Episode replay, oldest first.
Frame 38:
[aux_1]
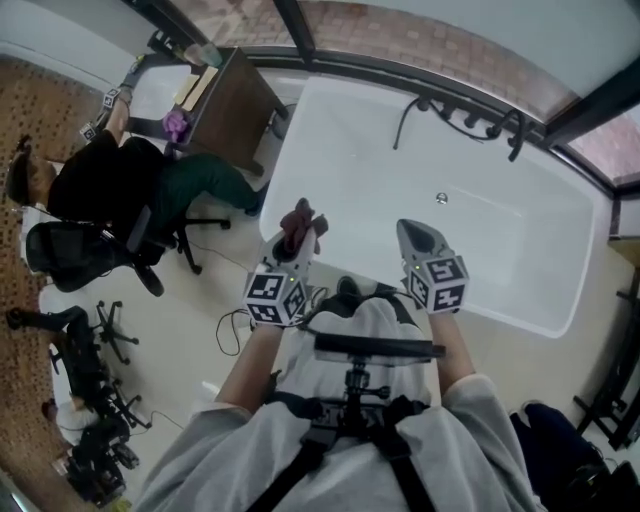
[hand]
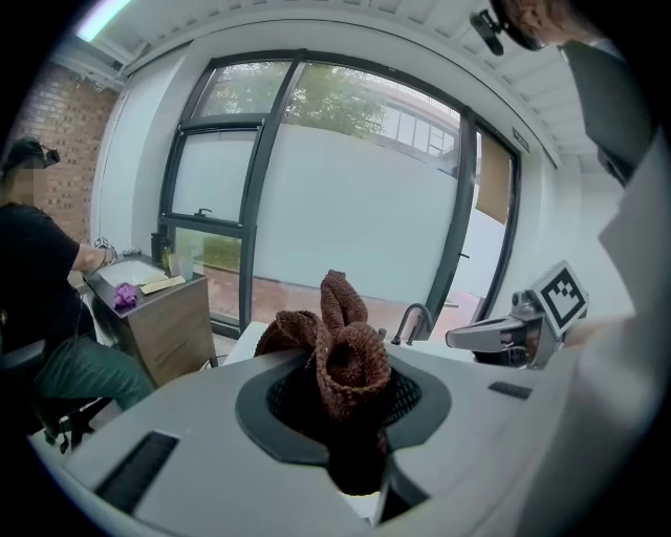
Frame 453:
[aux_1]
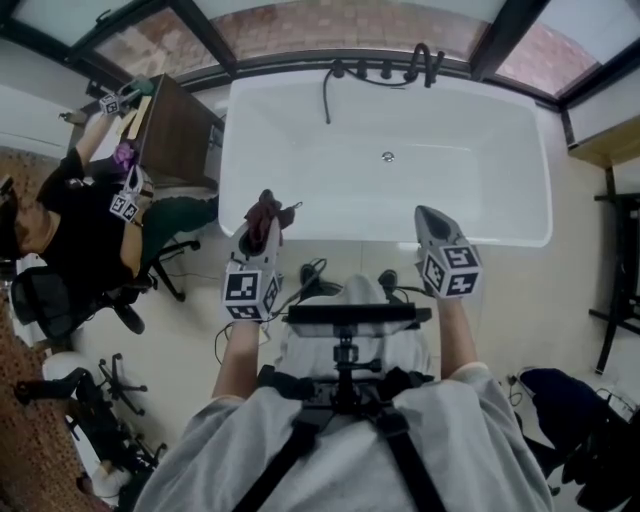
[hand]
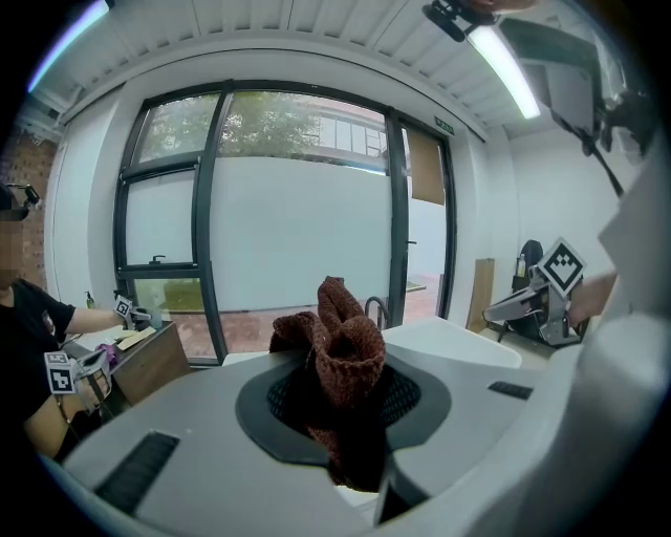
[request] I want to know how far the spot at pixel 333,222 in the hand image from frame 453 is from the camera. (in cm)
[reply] Around 124.5 cm.
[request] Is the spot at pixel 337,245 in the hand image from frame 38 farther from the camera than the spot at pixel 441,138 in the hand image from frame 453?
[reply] No.
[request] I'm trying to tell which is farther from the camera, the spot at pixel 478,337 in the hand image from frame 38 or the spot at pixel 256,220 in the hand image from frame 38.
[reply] The spot at pixel 256,220 in the hand image from frame 38.
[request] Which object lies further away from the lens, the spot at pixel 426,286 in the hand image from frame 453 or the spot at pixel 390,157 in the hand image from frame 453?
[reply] The spot at pixel 426,286 in the hand image from frame 453.
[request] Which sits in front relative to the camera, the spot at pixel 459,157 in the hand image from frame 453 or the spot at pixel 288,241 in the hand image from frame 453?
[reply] The spot at pixel 288,241 in the hand image from frame 453.
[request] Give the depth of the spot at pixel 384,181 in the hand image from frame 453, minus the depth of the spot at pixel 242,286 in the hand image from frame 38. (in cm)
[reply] 19.6 cm.
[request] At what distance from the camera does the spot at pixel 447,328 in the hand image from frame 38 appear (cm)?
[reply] Around 143.8 cm.
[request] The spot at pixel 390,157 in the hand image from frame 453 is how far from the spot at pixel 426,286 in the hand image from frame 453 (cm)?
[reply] Around 141.2 cm.
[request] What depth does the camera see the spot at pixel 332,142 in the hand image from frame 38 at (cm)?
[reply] Around 97.1 cm.
